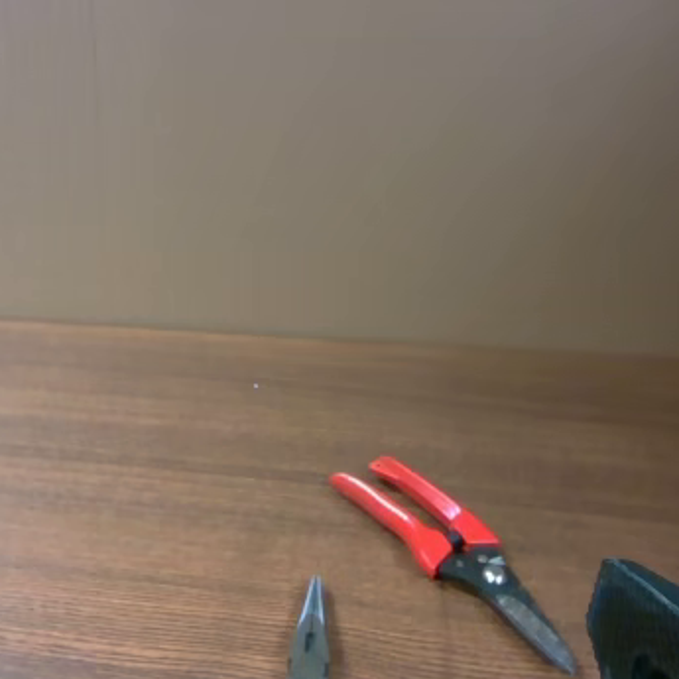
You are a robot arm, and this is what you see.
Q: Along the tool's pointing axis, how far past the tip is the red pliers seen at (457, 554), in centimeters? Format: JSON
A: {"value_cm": 20.6}
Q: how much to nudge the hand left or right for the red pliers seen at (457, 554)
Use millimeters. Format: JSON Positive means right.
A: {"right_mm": 98}
